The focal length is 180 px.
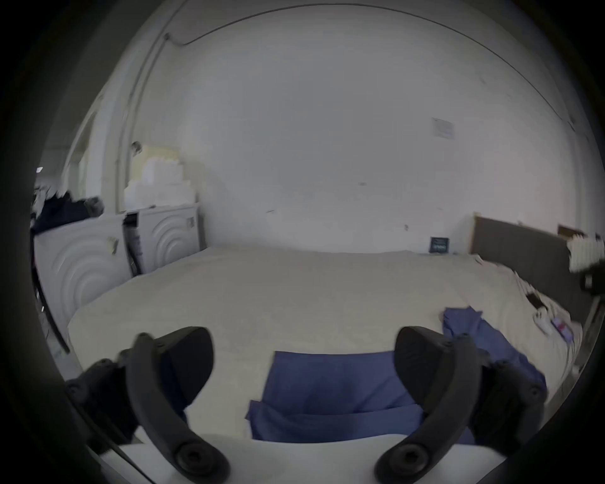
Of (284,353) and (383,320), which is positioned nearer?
(284,353)

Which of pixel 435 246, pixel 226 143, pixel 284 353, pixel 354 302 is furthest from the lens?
pixel 226 143

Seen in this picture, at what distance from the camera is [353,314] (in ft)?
1.68

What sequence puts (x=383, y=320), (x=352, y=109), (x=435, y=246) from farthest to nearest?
(x=435, y=246) > (x=352, y=109) > (x=383, y=320)

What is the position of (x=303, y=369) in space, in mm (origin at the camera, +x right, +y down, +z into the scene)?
(2, 270, 317)

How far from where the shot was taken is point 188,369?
55 millimetres

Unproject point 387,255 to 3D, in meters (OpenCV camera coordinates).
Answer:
(0.553, 0.083, 1.082)

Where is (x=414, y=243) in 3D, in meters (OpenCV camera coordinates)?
(0.807, 0.003, 1.138)

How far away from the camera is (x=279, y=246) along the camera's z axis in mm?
1317

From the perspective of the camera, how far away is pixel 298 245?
129.0 cm

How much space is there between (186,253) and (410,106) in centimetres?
199.1

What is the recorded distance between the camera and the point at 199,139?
1246 millimetres

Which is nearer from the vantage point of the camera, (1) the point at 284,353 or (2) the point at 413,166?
(1) the point at 284,353

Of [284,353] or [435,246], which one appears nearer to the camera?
[284,353]

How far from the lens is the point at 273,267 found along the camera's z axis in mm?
914

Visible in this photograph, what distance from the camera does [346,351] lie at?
0.37 meters

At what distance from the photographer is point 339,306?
1.828ft

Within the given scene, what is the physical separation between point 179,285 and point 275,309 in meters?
0.47

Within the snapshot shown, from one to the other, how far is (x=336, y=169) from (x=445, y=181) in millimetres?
836

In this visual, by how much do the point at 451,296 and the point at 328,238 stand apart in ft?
2.82

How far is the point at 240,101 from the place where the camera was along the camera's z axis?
1.11 metres

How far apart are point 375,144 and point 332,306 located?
108.2cm

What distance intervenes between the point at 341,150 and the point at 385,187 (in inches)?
15.50
